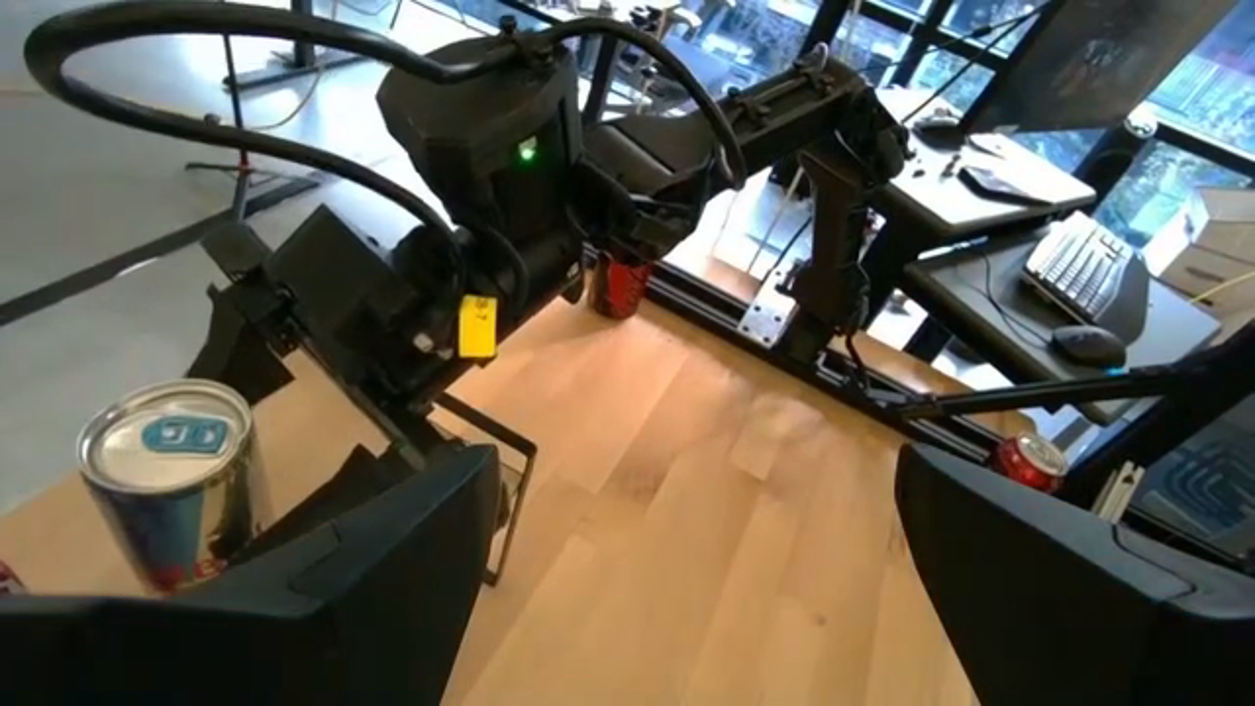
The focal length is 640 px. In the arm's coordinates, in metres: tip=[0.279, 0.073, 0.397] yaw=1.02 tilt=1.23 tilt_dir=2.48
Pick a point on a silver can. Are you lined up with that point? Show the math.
Silver can: at (167, 442)
Spot straight below the gripper: below the image
Offset right in the image: about -0.150 m
Offset up in the image: about 0.085 m
Image right, in the arm's axes = (cos(yaw), sin(yaw)) = (cos(1.02), sin(1.02)) = (0.523, 0.852)
Image up, in the arm's axes = (-sin(yaw), cos(yaw)) = (-0.852, 0.523)
Move = offset right * image right + offset up * image up = -0.150 * (0.523, 0.852) + 0.085 * (-0.852, 0.523) = (-0.151, -0.083) m
Goal = tip + move = (0.279, 0.073) + (-0.151, -0.083) = (0.128, -0.010) m
Length of the move = sqrt((-0.151)^2 + (-0.083)^2) = 0.172 m
Lined up (within 0.02 m)? 0.172 >= 0.02, so no
